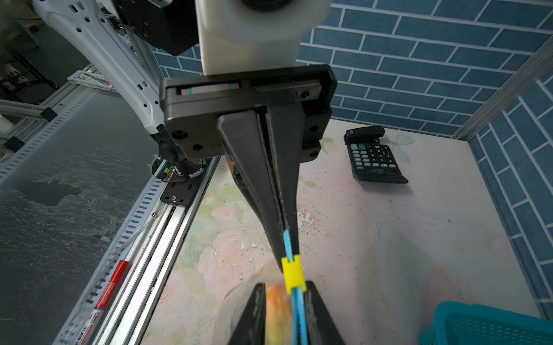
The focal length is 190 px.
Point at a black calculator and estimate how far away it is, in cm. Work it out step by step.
Location: (375, 167)
Opposite edges: (367, 126), (381, 182)
Apparent size = √((381 − 367)² + (182 − 126)²) = 58 px
Real size ≈ 15.6 cm
Depth = focal length × real size / apparent size = 190 × 15.6 / 58 = 51.1 cm
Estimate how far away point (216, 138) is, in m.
0.109
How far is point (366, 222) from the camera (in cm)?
44.7
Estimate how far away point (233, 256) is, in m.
0.399
